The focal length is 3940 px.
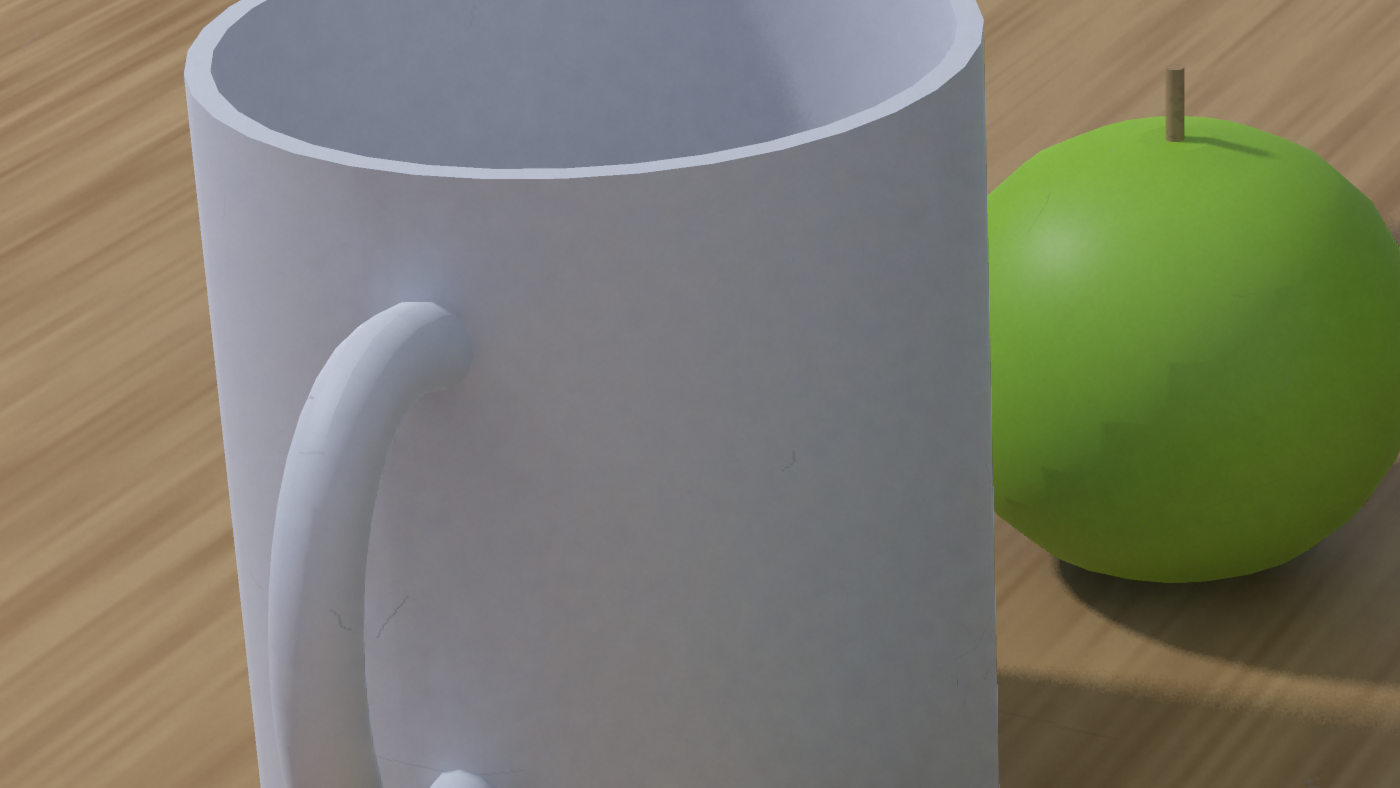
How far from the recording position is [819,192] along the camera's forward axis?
42.1 centimetres

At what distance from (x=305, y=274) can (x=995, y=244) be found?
0.127 m

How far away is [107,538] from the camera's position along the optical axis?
573mm

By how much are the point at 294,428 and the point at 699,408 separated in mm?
48

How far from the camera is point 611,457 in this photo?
42.5 centimetres

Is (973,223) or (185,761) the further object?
(185,761)

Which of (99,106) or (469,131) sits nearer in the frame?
(469,131)

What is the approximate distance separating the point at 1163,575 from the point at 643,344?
13.2 centimetres

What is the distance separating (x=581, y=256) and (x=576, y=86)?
8.9 cm

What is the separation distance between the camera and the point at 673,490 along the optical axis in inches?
16.82

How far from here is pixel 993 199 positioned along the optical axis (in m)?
0.535

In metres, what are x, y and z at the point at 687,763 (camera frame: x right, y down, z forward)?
(-0.001, 0.041, 0.441)

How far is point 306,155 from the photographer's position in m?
0.422

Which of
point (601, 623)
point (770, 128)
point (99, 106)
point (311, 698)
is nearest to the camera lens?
point (311, 698)

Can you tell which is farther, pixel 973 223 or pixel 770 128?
pixel 770 128

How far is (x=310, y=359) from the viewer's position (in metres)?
0.433

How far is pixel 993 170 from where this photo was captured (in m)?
0.692

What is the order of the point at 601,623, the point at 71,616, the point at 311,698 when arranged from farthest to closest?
the point at 71,616, the point at 601,623, the point at 311,698

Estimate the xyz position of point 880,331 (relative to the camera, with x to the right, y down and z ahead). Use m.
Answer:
(0.020, -0.007, 0.433)

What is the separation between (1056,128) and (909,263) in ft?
0.921

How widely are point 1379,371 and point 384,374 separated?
0.166 meters

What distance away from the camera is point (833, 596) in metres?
0.440

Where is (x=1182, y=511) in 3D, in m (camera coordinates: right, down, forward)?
(0.063, 0.015, 0.515)
